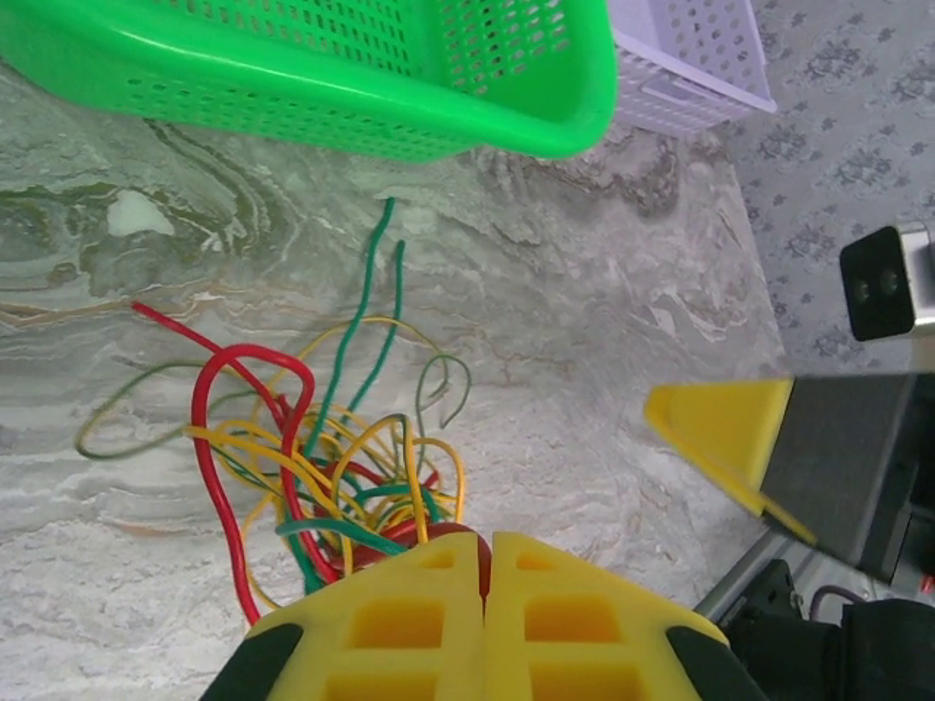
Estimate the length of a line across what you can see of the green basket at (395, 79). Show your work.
Physical span ≈ 22.8 cm
Opposite edges: (31, 80), (615, 80)
Apparent span = 615 − 31 = 584 px
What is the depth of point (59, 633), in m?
0.173
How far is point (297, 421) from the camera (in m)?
0.212
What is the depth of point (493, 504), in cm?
29.7
